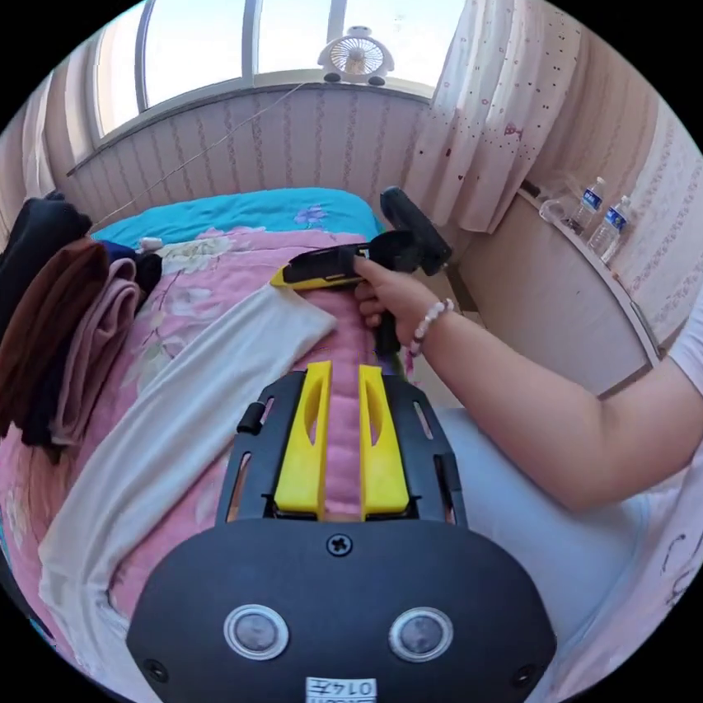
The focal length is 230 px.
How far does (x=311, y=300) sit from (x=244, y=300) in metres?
0.103

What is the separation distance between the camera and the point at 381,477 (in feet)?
0.219

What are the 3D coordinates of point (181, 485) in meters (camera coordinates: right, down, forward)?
(-0.182, 0.140, 0.183)

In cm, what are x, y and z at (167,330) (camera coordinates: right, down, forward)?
(-27.7, -3.6, 28.6)

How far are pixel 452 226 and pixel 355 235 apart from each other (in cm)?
116.3

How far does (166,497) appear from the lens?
171 mm

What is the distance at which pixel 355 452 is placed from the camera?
0.231 m

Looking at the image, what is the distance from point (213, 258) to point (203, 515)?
42.3cm

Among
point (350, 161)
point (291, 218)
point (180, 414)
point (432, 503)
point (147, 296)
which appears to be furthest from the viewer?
point (350, 161)

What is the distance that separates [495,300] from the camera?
1.182 meters

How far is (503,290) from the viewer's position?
111.2 centimetres

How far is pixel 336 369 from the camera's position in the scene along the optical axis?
0.275 meters

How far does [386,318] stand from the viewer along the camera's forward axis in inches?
11.26

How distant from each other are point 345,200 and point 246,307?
0.413 meters

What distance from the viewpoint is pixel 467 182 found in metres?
0.900

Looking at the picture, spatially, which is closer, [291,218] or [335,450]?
[335,450]

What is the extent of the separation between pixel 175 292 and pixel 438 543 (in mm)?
462

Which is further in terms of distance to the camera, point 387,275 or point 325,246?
point 325,246

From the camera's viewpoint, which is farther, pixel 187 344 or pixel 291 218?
pixel 291 218

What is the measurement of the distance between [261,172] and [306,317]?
1.172m

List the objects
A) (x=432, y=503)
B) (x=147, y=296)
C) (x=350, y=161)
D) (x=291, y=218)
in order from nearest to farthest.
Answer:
1. (x=432, y=503)
2. (x=147, y=296)
3. (x=291, y=218)
4. (x=350, y=161)

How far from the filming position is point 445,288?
1420 millimetres

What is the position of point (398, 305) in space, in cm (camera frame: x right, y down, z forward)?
(5.1, -5.0, 24.8)
